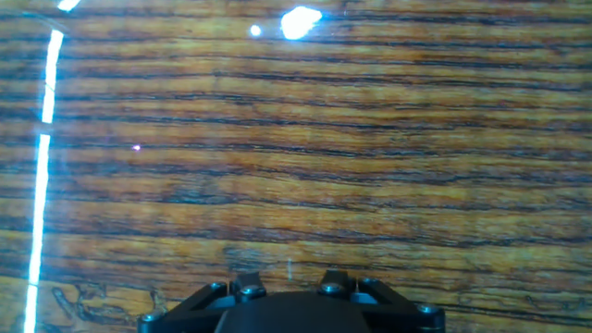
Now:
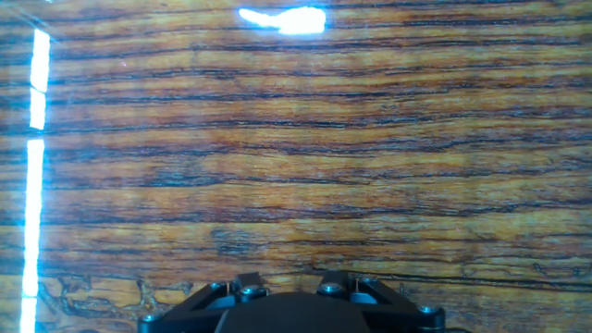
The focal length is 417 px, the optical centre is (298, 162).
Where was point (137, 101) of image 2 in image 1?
[159, 120]
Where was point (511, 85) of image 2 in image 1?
[513, 126]
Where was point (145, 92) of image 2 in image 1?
[167, 113]
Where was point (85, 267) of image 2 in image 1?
[101, 276]
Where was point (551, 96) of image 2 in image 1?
[551, 139]
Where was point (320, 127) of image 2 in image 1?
[331, 155]
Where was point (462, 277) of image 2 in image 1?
[458, 305]
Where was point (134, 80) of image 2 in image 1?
[157, 101]
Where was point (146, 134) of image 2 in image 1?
[166, 153]
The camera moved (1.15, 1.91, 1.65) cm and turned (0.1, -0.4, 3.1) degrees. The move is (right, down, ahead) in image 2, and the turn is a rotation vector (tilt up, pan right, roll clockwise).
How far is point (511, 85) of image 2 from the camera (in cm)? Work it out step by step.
Match in image 1: (513, 126)
Lens distortion: small
Corrected for the turn = (513, 126) rotated by (-0.1, 0.4, -3.1) degrees = (514, 115)
Shift in y = 115 - 85 = 30 px
Pixels from centre = 115 - 162 = -47 px
Depth = (focal length · move down - pixels from centre · move ahead) / shift = (417 · 1.91 - (-47) · 1.65) / 30 = (796.47 - (-77.55)) / 30 = 874.02 / 30 = 29.1 cm
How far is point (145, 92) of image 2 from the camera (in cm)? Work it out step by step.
Match in image 1: (167, 113)
Lens distortion: small
Corrected for the turn = (167, 113) rotated by (-0.1, 0.4, -3.1) degrees = (168, 121)
Shift in y = 121 - 92 = 29 px
Pixels from centre = 121 - 162 = -41 px
Depth = (focal length · move down - pixels from centre · move ahead) / shift = (417 · 1.91 - (-41) · 1.65) / 29 = (796.47 - (-67.65)) / 29 = 864.12 / 29 = 29.8 cm
